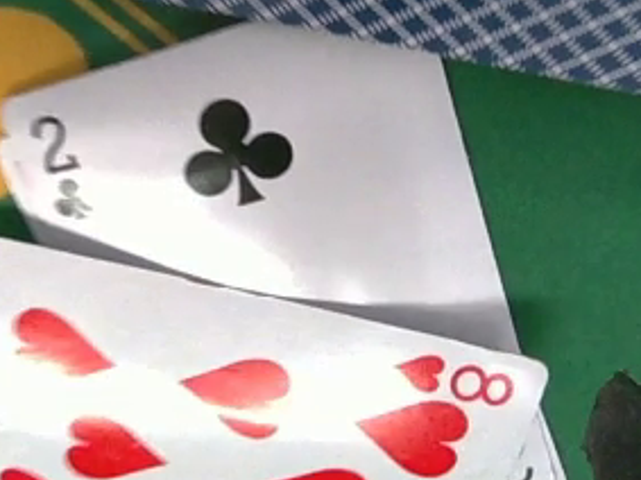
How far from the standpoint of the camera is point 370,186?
128 millimetres

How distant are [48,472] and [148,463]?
17mm

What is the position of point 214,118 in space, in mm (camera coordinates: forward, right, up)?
(122, -15, 17)

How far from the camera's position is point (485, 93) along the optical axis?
12.5cm

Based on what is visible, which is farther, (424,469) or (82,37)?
(424,469)

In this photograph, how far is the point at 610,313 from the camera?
13.9 centimetres

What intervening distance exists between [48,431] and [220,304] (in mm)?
36

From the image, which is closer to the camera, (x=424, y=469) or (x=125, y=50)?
(x=125, y=50)

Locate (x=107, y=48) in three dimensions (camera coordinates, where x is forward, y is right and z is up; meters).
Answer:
(0.120, -0.030, 0.027)

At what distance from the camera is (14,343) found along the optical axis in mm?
134

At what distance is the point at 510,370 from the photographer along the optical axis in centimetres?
13.3

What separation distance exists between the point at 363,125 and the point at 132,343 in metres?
0.048

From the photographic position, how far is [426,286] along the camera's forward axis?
134 millimetres

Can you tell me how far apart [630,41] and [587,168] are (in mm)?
19

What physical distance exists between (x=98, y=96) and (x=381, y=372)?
5.8cm

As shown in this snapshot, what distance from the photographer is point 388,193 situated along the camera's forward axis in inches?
5.04

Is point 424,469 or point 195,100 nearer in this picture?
point 195,100

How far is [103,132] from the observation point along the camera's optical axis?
123 mm

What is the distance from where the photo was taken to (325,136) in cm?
12.4

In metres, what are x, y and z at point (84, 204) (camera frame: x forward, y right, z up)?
(0.127, -0.035, 0.005)

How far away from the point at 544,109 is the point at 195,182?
4.9 cm
